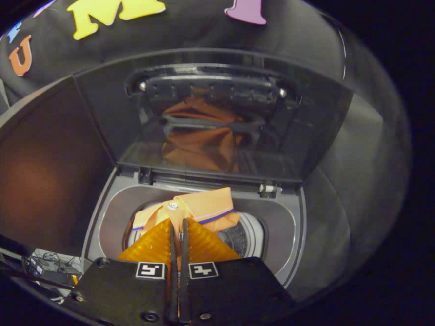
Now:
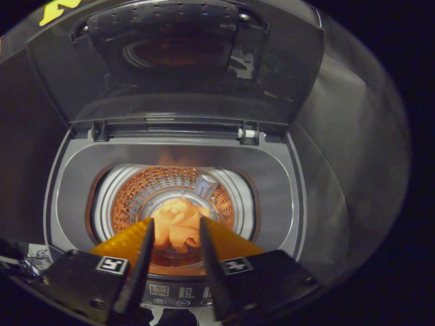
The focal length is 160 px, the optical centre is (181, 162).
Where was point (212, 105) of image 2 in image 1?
[240, 165]
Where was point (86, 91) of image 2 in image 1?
[137, 143]
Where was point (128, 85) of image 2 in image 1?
[175, 145]
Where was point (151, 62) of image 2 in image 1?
[195, 131]
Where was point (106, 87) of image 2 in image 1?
[155, 143]
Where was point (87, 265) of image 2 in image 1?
on the gripper
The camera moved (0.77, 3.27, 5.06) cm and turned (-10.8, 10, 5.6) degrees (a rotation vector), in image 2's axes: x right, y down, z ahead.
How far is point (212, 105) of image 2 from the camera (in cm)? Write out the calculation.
In image 1: (240, 165)
Lens distortion: too large to triangulate
Depth ≈ 16.7 cm
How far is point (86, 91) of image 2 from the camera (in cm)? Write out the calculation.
In image 1: (137, 143)
Lens distortion: too large to triangulate
Depth ≈ 14.6 cm
